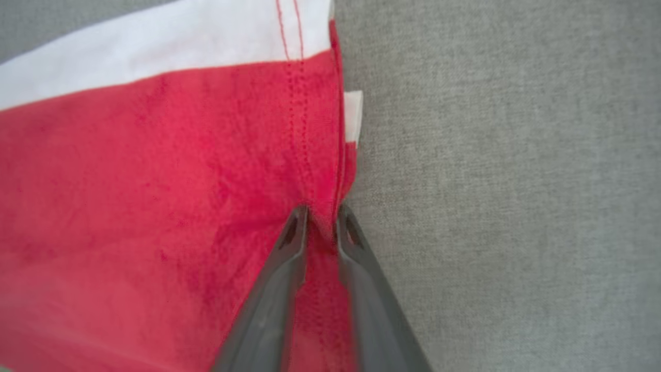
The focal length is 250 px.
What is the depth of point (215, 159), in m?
0.10
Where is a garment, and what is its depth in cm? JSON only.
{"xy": [173, 114], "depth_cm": 9.8}
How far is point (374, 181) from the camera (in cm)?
9.8
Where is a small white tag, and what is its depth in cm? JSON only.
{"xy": [352, 96], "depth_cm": 9.4}
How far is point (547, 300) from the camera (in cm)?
9.4
